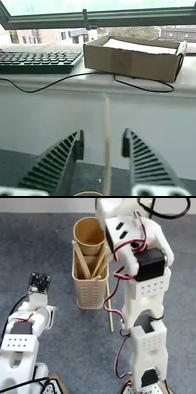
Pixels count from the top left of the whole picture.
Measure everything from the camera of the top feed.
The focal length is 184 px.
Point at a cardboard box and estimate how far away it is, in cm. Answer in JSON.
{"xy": [133, 56], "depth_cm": 34.3}
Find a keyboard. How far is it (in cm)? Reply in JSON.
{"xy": [18, 61], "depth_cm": 44.6}
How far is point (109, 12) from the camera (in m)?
0.777
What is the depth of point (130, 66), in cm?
35.4
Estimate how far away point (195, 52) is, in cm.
48.6
